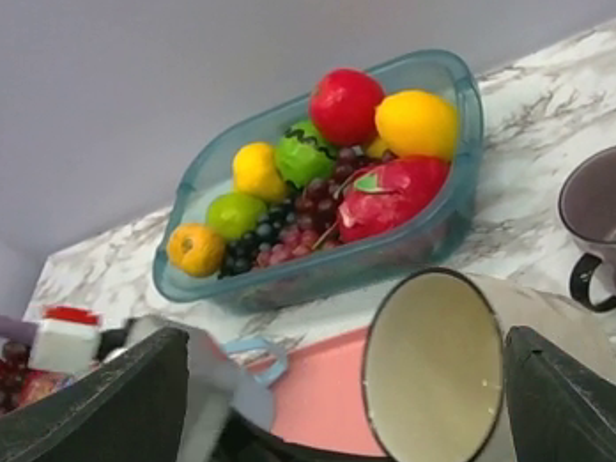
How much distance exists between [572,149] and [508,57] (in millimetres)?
176

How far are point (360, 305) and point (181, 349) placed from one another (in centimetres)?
53.0

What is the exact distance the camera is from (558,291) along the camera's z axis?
549 millimetres

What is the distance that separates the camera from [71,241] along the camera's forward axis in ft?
3.573

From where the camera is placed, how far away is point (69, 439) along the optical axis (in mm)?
94

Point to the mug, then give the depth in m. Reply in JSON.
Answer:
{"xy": [445, 372], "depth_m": 0.318}

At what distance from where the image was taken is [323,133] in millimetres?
734

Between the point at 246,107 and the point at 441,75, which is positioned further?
the point at 246,107

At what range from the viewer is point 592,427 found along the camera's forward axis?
8.7cm

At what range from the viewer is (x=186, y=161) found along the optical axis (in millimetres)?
937

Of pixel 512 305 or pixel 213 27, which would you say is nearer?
pixel 512 305

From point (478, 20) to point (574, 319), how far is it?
50.7 cm

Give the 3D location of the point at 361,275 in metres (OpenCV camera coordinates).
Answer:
(0.052, 0.042, 0.661)

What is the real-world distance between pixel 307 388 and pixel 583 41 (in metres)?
0.455

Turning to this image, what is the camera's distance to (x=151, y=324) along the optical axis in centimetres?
23.6

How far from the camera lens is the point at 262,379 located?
65.2cm

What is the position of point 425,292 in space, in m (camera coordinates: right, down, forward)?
(0.054, 0.028, 0.315)

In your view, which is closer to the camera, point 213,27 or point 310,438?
point 310,438
